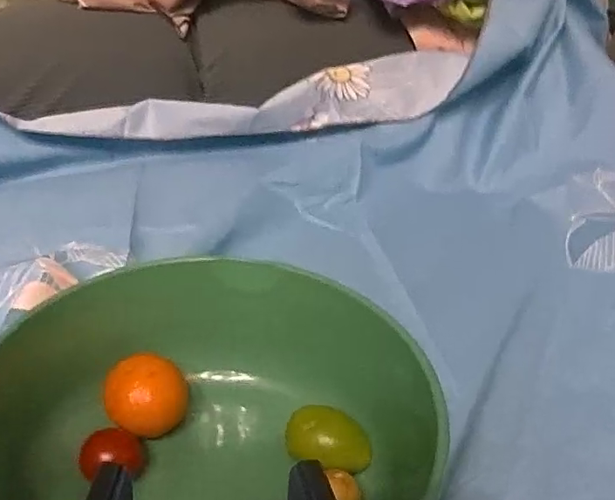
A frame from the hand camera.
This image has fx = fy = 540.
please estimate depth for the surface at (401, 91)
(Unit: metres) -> About 0.585 m.
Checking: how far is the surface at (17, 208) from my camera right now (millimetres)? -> 492 mm.
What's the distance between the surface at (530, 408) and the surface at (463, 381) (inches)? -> I'd say 1.9 in.
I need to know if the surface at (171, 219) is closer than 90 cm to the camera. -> Yes.
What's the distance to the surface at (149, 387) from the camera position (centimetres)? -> Close to 25.5 cm.
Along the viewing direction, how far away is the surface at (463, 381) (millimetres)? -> About 329 mm from the camera.
